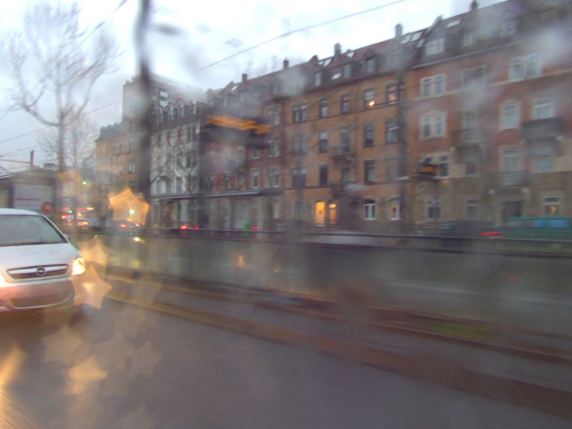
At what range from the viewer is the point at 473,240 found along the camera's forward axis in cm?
1643

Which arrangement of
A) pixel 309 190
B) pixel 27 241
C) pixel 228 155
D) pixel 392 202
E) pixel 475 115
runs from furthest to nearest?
pixel 228 155, pixel 309 190, pixel 392 202, pixel 475 115, pixel 27 241

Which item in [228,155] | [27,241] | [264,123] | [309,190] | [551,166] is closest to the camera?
[27,241]

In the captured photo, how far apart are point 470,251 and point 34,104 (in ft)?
50.7

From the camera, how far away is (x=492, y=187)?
111 ft

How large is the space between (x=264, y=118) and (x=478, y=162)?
118ft

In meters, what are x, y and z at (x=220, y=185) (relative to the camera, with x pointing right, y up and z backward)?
(-8.40, 3.66, -56.45)

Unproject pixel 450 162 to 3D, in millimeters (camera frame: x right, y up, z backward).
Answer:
(13858, 4214, -36941)

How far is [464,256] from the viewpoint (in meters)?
13.5

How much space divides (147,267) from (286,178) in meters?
40.7

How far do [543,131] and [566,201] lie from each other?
16.9 feet

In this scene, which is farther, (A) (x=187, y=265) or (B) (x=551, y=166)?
(B) (x=551, y=166)

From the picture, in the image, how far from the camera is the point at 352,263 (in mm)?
5549

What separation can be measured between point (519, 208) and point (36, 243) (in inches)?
1402

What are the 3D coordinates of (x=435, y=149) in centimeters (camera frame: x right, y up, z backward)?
(1286, 548, -3781)

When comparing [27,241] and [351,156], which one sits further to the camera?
[351,156]

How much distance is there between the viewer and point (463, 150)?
1428 inches

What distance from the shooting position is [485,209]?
35150 mm

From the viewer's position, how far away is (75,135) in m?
36.8

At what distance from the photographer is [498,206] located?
3454 cm

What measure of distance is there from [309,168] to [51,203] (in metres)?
34.0

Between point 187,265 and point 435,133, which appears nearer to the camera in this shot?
point 187,265

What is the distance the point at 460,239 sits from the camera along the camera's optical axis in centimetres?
1660
